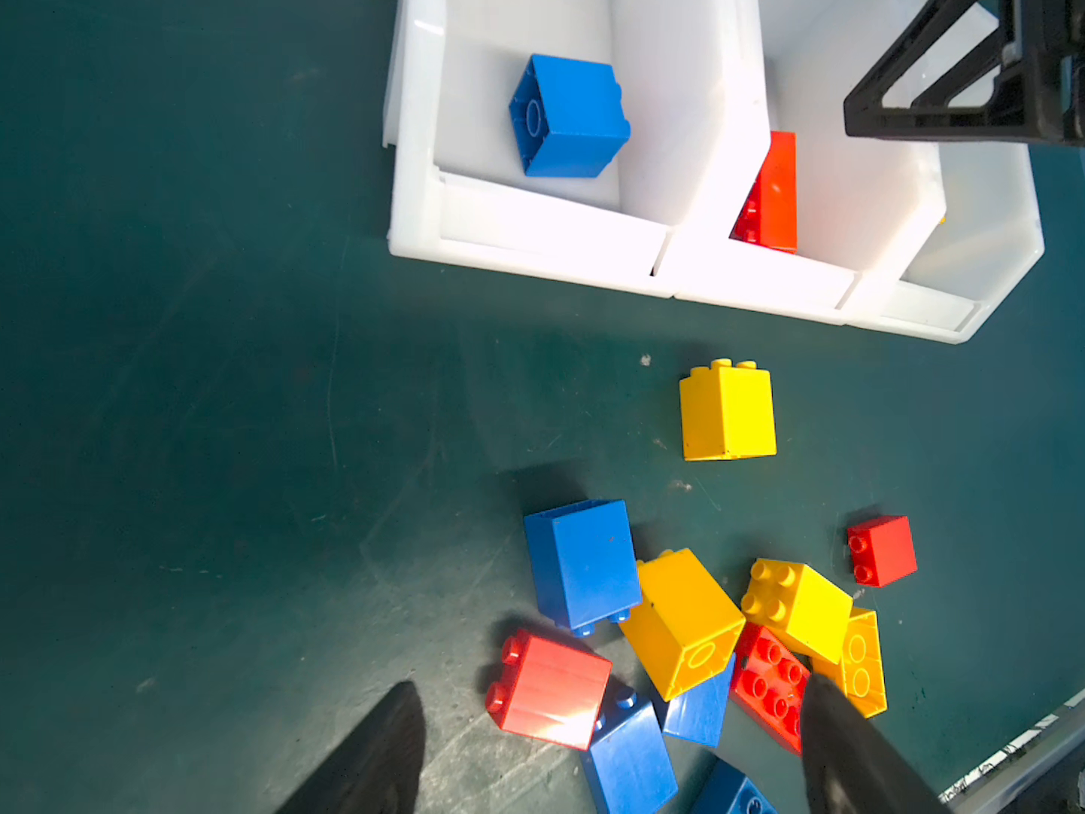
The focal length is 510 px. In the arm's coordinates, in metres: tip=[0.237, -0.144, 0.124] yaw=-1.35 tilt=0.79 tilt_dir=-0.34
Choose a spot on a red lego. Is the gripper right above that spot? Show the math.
Red lego: at (546, 696)
Going straight down, the gripper lands at: (464, 586)
Offset right in the image ≈ 0.030 m
Offset up in the image ≈ -0.036 m
Image right, in the arm's axes = (cos(yaw), sin(yaw)) = (cos(-1.35), sin(-1.35)) = (0.219, -0.976)
Image up, in the arm's axes = (-sin(yaw), cos(yaw)) = (0.976, 0.219)
Move = offset right × image right + offset up × image up = 0.030 × (0.219, -0.976) + (-0.036) × (0.976, 0.219) = (-0.029, -0.037) m
Goal = tip + move = (0.237, -0.144) + (-0.029, -0.037) = (0.208, -0.181) m
Length of the move = √((-0.029)² + (-0.037)²) = 0.047 m
Lined up (within 0.02 m)? 0.047 ≥ 0.02, so no
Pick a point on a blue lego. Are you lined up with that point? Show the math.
Blue lego: at (571, 128)
Going straight down, the gripper lands at: (464, 586)
Offset right in the image ≈ 0.027 m
Offset up in the image ≈ 0.170 m
Image right, in the arm's axes = (cos(yaw), sin(yaw)) = (cos(-1.35), sin(-1.35)) = (0.219, -0.976)
Image up, in the arm's axes = (-sin(yaw), cos(yaw)) = (0.976, 0.219)
Move = offset right × image right + offset up × image up = 0.027 × (0.219, -0.976) + 0.170 × (0.976, 0.219) = (0.172, 0.011) m
Goal = tip + move = (0.237, -0.144) + (0.172, 0.011) = (0.409, -0.133) m
Length of the move = √(0.172² + 0.011²) = 0.172 m
Lined up (within 0.02 m)? 0.172 ≥ 0.02, so no
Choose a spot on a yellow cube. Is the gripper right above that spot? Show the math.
Yellow cube: at (792, 599)
Going straight down, the gripper lands at: (464, 586)
Offset right in the image ≈ 0.147 m
Offset up in the image ≈ -0.012 m
Image right, in the arm's axes = (cos(yaw), sin(yaw)) = (cos(-1.35), sin(-1.35)) = (0.219, -0.976)
Image up, in the arm's axes = (-sin(yaw), cos(yaw)) = (0.976, 0.219)
Move = offset right × image right + offset up × image up = 0.147 × (0.219, -0.976) + (-0.012) × (0.976, 0.219) = (0.020, -0.146) m
Goal = tip + move = (0.237, -0.144) + (0.020, -0.146) = (0.257, -0.290) m
Length of the move = √(0.020² + (-0.146)²) = 0.147 m
Lined up (within 0.02 m)? 0.147 ≥ 0.02, so no
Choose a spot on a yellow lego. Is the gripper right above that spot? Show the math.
Yellow lego: at (682, 630)
Going straight down, the gripper lands at: (464, 586)
Offset right in the image ≈ 0.072 m
Offset up in the image ≈ -0.014 m
Image right, in the arm's axes = (cos(yaw), sin(yaw)) = (cos(-1.35), sin(-1.35)) = (0.219, -0.976)
Image up, in the arm's axes = (-sin(yaw), cos(yaw)) = (0.976, 0.219)
Move = offset right × image right + offset up × image up = 0.072 × (0.219, -0.976) + (-0.014) × (0.976, 0.219) = (0.002, -0.073) m
Goal = tip + move = (0.237, -0.144) + (0.002, -0.073) = (0.239, -0.217) m
Length of the move = √(0.002² + (-0.073)²) = 0.073 m
Lined up (within 0.02 m)? 0.073 ≥ 0.02, so no
